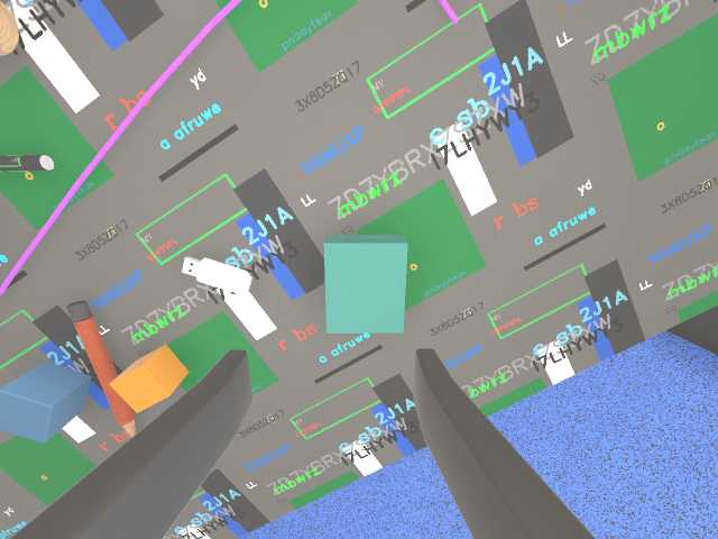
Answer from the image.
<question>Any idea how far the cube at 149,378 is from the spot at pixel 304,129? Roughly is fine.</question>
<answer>approximately 8 inches</answer>
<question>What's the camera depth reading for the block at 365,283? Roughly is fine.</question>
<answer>approximately 8 inches</answer>
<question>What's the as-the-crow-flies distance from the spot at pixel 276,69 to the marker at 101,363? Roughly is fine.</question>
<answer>approximately 10 inches</answer>
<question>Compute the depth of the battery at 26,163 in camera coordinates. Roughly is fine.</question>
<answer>approximately 8 inches</answer>
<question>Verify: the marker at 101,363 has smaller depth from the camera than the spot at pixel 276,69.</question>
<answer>no</answer>
